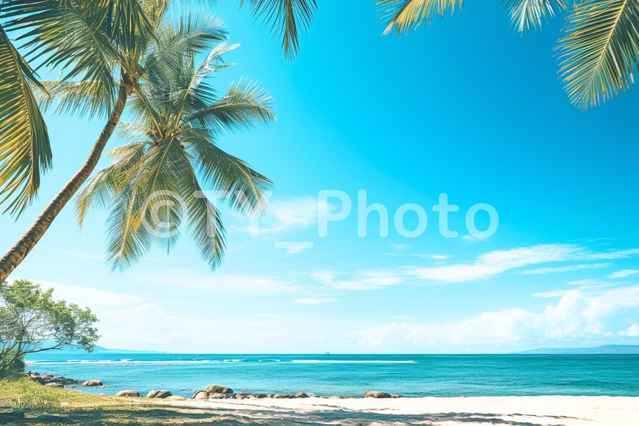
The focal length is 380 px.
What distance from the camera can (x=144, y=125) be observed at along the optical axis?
10547 mm

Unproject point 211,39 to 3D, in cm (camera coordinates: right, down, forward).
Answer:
(-269, -432, 938)

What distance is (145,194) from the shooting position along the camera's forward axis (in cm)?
860

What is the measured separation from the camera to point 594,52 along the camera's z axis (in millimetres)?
3984

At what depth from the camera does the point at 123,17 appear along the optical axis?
4023 mm

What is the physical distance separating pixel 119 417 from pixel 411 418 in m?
6.07

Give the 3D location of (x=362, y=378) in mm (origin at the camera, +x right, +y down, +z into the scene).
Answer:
(3701, 14099, 32188)

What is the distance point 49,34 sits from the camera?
145 inches

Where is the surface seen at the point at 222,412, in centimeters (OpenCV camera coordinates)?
(-215, 444, 841)

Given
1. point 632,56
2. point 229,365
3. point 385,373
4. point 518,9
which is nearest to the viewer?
point 632,56

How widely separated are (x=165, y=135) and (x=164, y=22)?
8.58 ft

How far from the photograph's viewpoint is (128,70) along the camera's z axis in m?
6.31

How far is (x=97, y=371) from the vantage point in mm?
40938

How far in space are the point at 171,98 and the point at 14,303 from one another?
35.5 feet

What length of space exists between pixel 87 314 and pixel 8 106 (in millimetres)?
16937

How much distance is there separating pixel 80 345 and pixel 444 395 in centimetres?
1774

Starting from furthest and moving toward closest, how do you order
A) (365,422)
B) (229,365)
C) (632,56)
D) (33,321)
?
(229,365), (33,321), (365,422), (632,56)

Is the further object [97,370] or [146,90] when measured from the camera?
[97,370]

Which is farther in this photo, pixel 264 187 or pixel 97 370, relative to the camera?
pixel 97 370

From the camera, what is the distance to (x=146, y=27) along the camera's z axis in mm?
4398

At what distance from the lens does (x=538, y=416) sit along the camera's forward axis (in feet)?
30.6

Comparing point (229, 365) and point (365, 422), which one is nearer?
point (365, 422)

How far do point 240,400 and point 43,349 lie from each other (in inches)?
307
